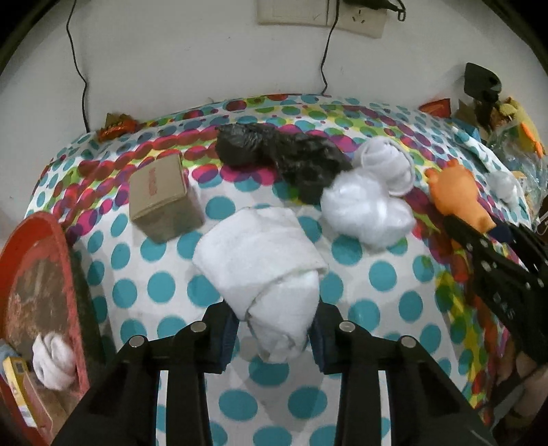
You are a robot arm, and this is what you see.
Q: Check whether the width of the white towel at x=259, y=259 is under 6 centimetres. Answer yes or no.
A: Yes.
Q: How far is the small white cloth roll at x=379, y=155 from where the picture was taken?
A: About 14.3 centimetres.
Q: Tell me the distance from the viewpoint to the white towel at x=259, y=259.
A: About 9.2 centimetres.
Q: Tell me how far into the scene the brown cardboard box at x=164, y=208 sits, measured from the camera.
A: About 12.2 centimetres.
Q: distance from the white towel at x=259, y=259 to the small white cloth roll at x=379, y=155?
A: About 12.6 centimetres.
